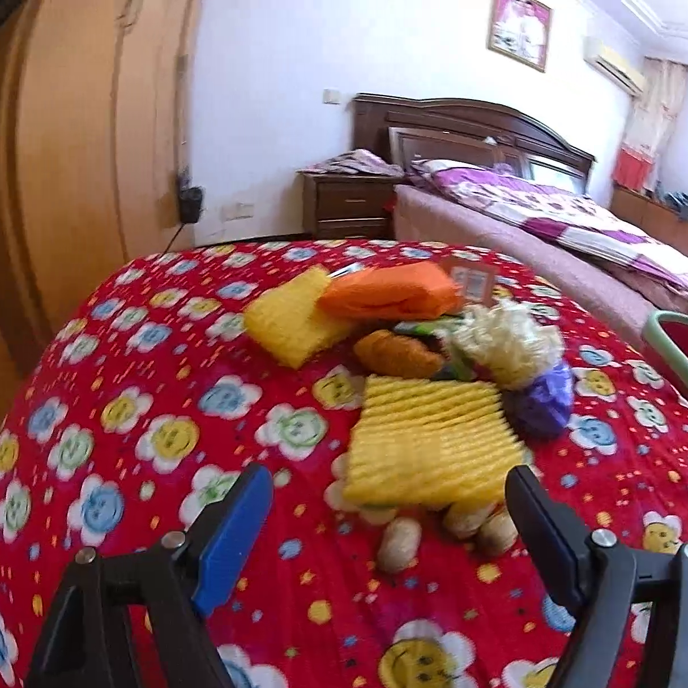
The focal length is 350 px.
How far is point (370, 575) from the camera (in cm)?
12.3
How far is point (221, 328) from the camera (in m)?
0.255
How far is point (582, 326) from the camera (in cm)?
31.5
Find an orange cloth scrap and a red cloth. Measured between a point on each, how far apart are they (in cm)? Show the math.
Orange cloth scrap: pixel (415, 290), depth ~ 21.1 cm
Red cloth: pixel (632, 167), depth ~ 227.5 cm
Offset across the image ~ 299.1 cm
Depth offset = 227.5 - 21.1 = 206.4 cm
Straight-line distance = sqrt(offset across the image**2 + depth offset**2) = sqrt(299.1**2 + 206.4**2) = 363.4 cm
